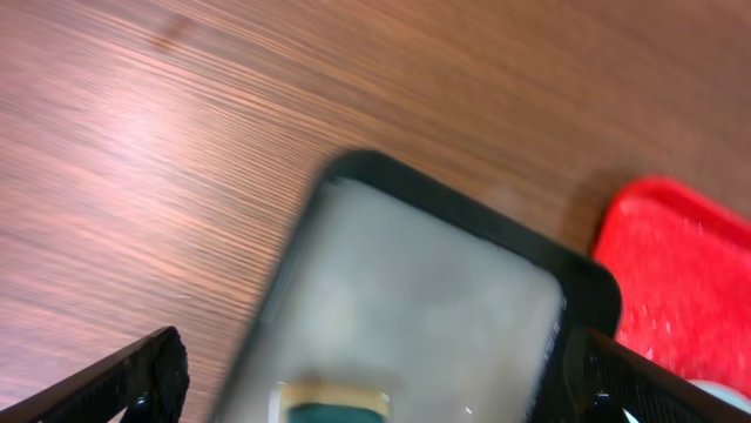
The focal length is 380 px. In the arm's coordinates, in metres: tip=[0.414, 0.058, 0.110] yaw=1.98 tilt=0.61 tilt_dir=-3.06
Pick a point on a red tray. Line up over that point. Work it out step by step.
Red tray: pixel (674, 242)
Spot straight below the gripper: (325, 296)
Error right in the picture ~ 0.254 m
Error up in the picture ~ 0.036 m
Picture right, in the arm's axes = (cos(yaw), sin(yaw)) = (cos(1.98), sin(1.98)) = (-0.398, 0.917)
Picture up, in the arm's axes = (-sin(yaw), cos(yaw)) = (-0.917, -0.398)
Move = error right * picture right + error up * picture up = 0.254 * (-0.398, 0.917) + 0.036 * (-0.917, -0.398) = (-0.134, 0.219) m
Target = tip + move = (0.414, 0.058) + (-0.134, 0.219) = (0.280, 0.277) m
Distance to move = sqrt((-0.134)**2 + 0.219**2) = 0.257 m
Lined up before moving (within 0.02 m)? 0.257 >= 0.02, so no
